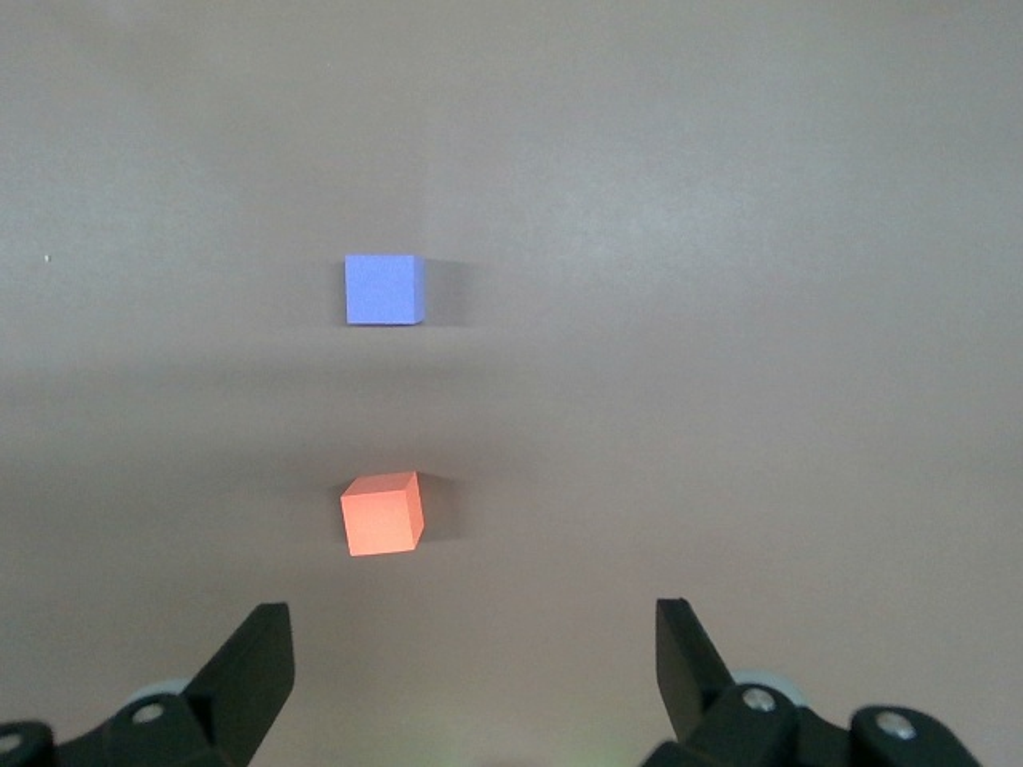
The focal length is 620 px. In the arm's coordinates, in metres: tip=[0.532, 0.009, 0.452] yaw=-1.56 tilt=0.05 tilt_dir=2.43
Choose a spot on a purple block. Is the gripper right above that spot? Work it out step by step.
Purple block: pixel (384, 290)
Spot straight below the gripper: (516, 374)
Offset right in the image ≈ -0.112 m
Offset up in the image ≈ 0.085 m
Image right, in the arm's axes = (cos(yaw), sin(yaw)) = (cos(-1.56), sin(-1.56)) = (0.011, -1.000)
Image up, in the arm's axes = (-sin(yaw), cos(yaw)) = (1.000, 0.011)
Move = offset right × image right + offset up × image up = -0.112 × (0.011, -1.000) + 0.085 × (1.000, 0.011) = (0.084, 0.113) m
New position = tip + move = (0.532, 0.009) + (0.084, 0.113) = (0.616, 0.122) m
Distance to move = √(0.084² + 0.113²) = 0.141 m
Lined up (within 0.02 m)? 0.141 ≥ 0.02, so no
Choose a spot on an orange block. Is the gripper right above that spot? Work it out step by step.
Orange block: pixel (382, 512)
Spot straight below the gripper: (516, 374)
Offset right in the image ≈ -0.124 m
Offset up in the image ≈ -0.121 m
Image right, in the arm's axes = (cos(yaw), sin(yaw)) = (cos(-1.56), sin(-1.56)) = (0.011, -1.000)
Image up, in the arm's axes = (-sin(yaw), cos(yaw)) = (1.000, 0.011)
Move = offset right × image right + offset up × image up = -0.124 × (0.011, -1.000) + (-0.121) × (1.000, 0.011) = (-0.122, 0.123) m
New position = tip + move = (0.532, 0.009) + (-0.122, 0.123) = (0.410, 0.132) m
Distance to move = √((-0.122)² + 0.123²) = 0.173 m
Lined up (within 0.02 m)? 0.173 ≥ 0.02, so no
